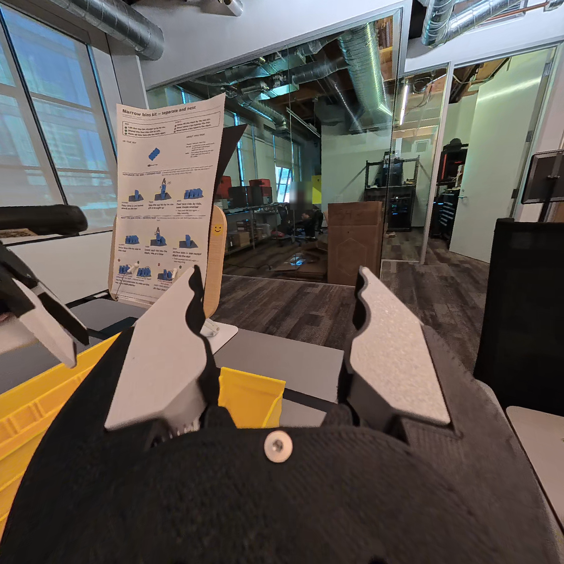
* **lens-to-surface at [440, 288] distance:** 2.6 m
* **est. distance the surface at [401, 261] to the surface at [421, 147]:** 1.9 m
* **depth of the surface at [429, 51]:** 2.7 m
* **which nearer the surface at [421, 147] or the surface at [476, 298]:** the surface at [476, 298]
* **the surface at [440, 288] to the surface at [476, 298] dist:** 0.3 m
* **the surface at [156, 20] depth estimate:** 2.6 m
* **the surface at [27, 337] or the surface at [401, 261] in front:** the surface at [27, 337]
